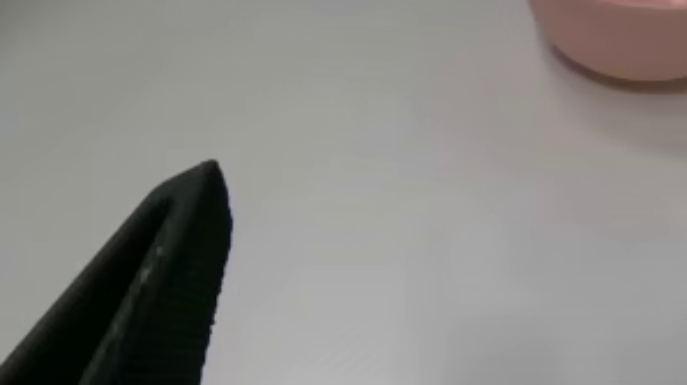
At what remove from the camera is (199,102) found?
0.43 m

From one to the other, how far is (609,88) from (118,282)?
1.146 feet

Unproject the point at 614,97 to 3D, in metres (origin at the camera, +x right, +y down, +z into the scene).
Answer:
(0.145, -0.051, 0.386)

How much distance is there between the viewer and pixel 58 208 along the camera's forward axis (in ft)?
1.25

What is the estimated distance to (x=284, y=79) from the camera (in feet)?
1.41

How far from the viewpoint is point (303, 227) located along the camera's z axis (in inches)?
13.71

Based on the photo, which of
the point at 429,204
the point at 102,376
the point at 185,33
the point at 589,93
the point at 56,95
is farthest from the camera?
the point at 185,33

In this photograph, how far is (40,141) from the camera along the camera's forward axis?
16.45 inches

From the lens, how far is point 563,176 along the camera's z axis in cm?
34.9

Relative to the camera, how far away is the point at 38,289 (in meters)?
0.34

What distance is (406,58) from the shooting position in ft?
1.42

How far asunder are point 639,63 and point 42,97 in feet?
1.08

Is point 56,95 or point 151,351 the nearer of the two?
point 151,351

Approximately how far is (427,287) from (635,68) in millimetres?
160

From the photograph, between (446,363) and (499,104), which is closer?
(446,363)

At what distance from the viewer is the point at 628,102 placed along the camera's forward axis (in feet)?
1.25

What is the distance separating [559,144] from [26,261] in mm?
256

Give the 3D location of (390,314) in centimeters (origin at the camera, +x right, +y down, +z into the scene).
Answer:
(2.0, 5.0, 30.6)

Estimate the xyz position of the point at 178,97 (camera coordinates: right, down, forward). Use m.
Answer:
(-0.090, -0.052, 0.432)

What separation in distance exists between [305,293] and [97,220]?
11.4 centimetres

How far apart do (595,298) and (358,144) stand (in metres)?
0.15

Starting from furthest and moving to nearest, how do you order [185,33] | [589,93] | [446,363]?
[185,33]
[589,93]
[446,363]

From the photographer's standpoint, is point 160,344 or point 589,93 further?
point 589,93
